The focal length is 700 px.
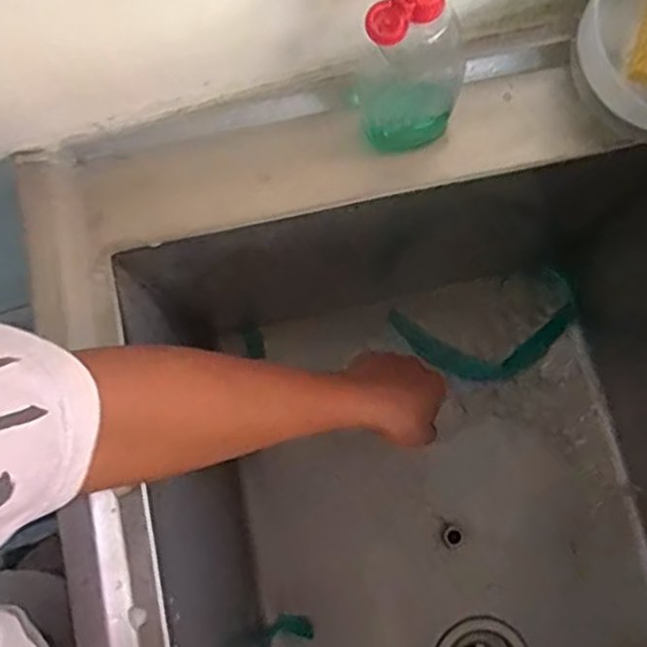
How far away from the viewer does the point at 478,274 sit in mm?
862

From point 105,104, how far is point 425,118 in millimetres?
226

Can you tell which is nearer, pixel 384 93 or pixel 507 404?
pixel 384 93

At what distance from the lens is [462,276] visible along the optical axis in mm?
862

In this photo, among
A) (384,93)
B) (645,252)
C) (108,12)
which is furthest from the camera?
(645,252)

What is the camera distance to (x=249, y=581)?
83.9 centimetres

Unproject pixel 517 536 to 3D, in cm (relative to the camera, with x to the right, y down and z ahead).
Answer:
(23.4, 25.4, 83.8)

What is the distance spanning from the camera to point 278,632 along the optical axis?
2.718 ft

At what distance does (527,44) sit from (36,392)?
431 millimetres

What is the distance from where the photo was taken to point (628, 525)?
0.818m

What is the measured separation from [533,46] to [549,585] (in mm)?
613

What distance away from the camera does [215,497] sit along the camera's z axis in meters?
0.824

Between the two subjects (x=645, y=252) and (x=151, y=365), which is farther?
(x=645, y=252)

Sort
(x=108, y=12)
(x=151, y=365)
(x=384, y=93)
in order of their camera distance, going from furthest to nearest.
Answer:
(x=384, y=93) → (x=108, y=12) → (x=151, y=365)

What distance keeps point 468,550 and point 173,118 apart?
60.4 cm

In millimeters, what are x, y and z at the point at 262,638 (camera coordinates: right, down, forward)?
(-68, 361, 833)

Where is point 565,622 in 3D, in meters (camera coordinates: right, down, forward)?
(0.282, 0.346, 0.814)

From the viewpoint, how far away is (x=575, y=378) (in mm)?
853

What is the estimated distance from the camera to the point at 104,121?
19.94 inches

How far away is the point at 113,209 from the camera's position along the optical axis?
1.700ft

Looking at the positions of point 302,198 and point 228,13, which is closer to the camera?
point 228,13

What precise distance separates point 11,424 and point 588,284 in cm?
71.9

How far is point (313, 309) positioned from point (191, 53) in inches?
16.97
